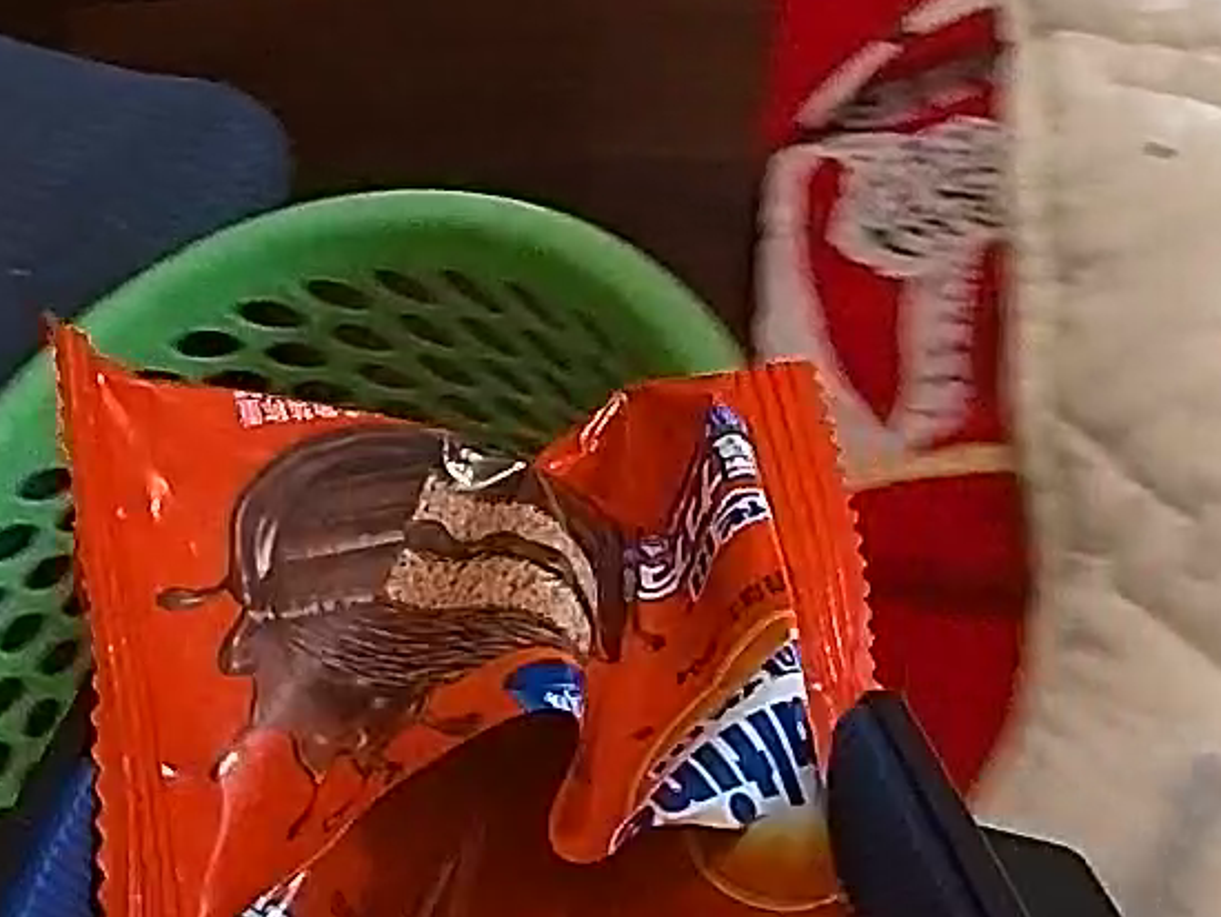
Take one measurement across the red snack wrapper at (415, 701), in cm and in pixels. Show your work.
Physical size ≈ 6.3 cm
Edge pixels: (95, 707), (859, 695)
Apparent size = sqrt((859 - 95)^2 + (707 - 695)^2) = 764 px
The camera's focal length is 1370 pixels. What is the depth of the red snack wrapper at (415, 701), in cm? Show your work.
Depth = focal length * physical size / apparent size = 1370 * 6.3 / 764 = 11.3 cm
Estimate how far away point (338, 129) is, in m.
1.20
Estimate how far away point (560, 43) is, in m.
1.18
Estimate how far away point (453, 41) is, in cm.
122.3
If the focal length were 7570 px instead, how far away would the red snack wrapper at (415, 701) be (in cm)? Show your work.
Depth = focal length * physical size / apparent size = 7570 * 6.3 / 764 = 62.4 cm
